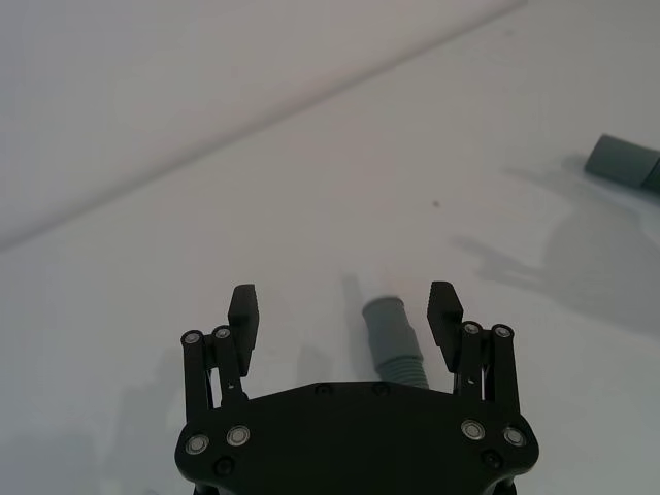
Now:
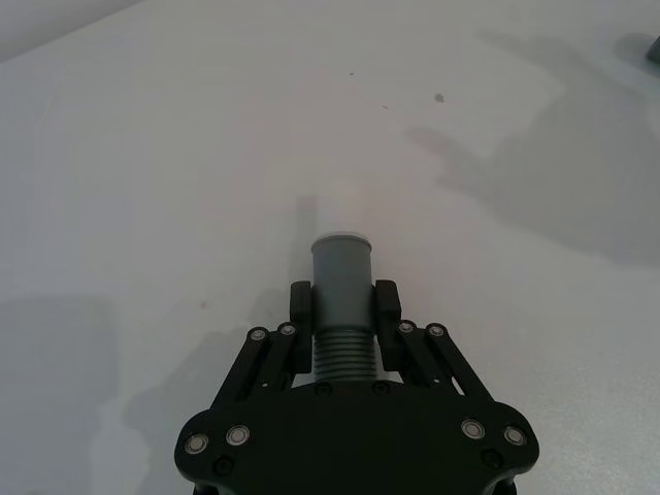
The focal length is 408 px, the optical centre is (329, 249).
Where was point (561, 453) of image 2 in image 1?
[555, 471]
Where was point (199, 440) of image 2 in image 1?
on the gripper
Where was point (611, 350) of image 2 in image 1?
[587, 391]
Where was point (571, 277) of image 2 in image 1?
[551, 338]
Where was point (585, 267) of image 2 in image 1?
[561, 330]
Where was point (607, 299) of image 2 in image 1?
[581, 353]
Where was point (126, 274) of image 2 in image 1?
hidden
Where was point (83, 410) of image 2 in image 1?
hidden
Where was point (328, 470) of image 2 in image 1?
on the gripper
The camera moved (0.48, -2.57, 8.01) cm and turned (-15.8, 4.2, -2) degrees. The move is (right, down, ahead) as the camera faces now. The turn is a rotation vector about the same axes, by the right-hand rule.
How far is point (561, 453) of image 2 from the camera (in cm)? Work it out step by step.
Match in image 1: (555, 471)
Lens distortion: small
Without the rotation = (555, 471) rotated by (15.8, -4.2, 2) degrees = (492, 343)
Disparity in y = 343 - 453 = -110 px
Pixels from centre = 343 - 249 = 94 px
Depth = (focal length * move down - pixels from centre * move ahead) / disparity = (408 * (-2.57) - 94 * 8.01) / (-110) = (-1048.56 - 752.94) / (-110) = -1801.5 / (-110) = 16.4 cm
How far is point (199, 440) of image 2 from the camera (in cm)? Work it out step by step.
Match in image 1: it moves with the camera, so can't triangulate
Depth by eye ~ 10.3 cm
